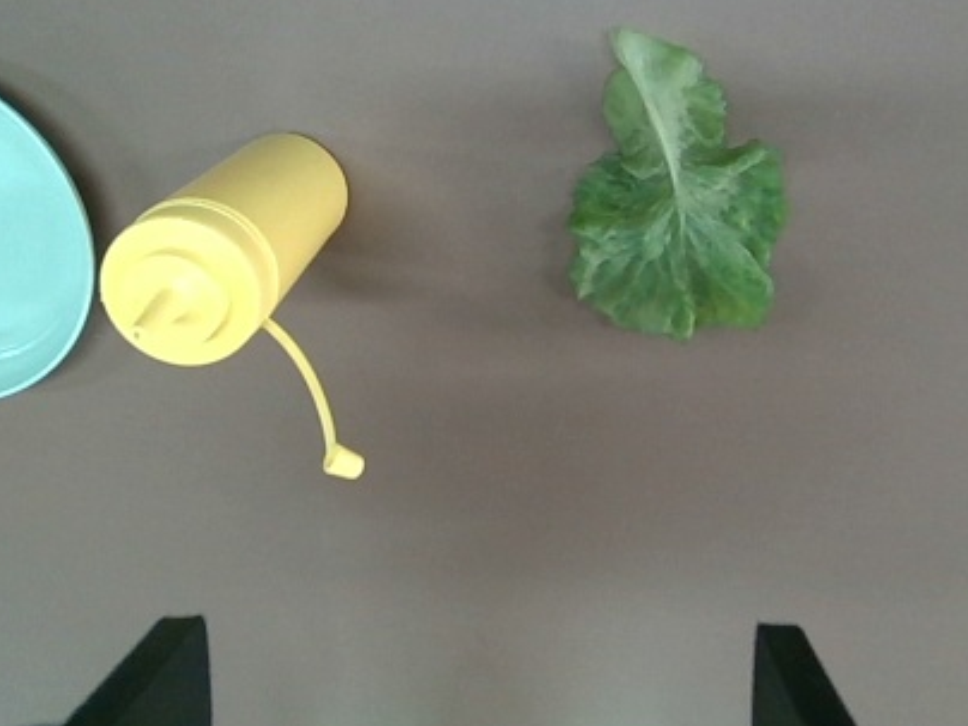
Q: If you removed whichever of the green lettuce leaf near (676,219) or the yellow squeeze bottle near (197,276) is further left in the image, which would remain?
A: the green lettuce leaf
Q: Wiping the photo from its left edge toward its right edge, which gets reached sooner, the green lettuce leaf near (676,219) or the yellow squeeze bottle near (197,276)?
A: the yellow squeeze bottle
